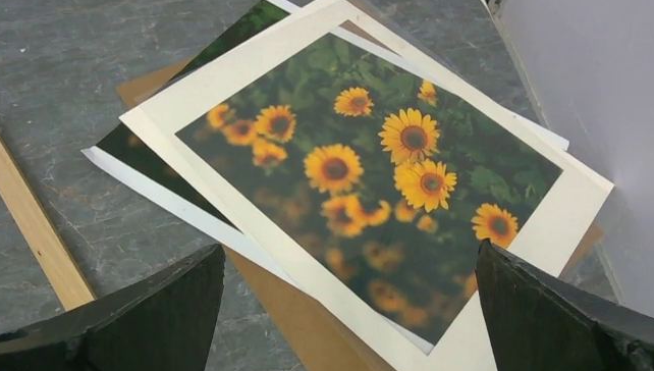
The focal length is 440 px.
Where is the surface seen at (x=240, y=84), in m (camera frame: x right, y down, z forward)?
(-0.089, -0.105, 0.469)

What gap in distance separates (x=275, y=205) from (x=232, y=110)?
117 millimetres

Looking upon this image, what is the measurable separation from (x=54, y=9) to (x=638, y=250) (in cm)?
65.7

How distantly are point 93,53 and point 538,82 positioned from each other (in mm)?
516

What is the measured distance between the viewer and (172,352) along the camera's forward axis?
0.106 m

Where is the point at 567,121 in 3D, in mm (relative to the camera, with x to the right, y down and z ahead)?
(282, -74, 499)

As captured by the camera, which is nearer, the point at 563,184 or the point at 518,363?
the point at 518,363

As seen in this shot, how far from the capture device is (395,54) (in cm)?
51.4

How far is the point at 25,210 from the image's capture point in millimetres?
365

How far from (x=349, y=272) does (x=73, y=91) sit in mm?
324

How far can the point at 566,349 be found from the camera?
0.082 m

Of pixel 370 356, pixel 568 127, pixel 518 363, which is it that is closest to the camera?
pixel 518 363

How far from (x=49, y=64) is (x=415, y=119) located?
0.376 metres

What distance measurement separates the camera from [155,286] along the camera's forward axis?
105mm

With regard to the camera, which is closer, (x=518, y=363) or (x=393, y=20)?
(x=518, y=363)

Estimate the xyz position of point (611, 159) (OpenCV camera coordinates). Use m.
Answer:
(0.293, -0.027, 0.435)

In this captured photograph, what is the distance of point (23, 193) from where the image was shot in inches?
14.61

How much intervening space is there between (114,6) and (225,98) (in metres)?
0.187

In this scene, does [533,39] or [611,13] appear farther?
[533,39]

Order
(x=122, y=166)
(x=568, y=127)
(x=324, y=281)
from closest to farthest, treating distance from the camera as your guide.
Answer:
(x=324, y=281) < (x=122, y=166) < (x=568, y=127)

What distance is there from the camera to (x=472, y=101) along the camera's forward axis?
1.593 ft

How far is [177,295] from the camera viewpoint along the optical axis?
0.110m

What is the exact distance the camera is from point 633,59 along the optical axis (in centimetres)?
40.4
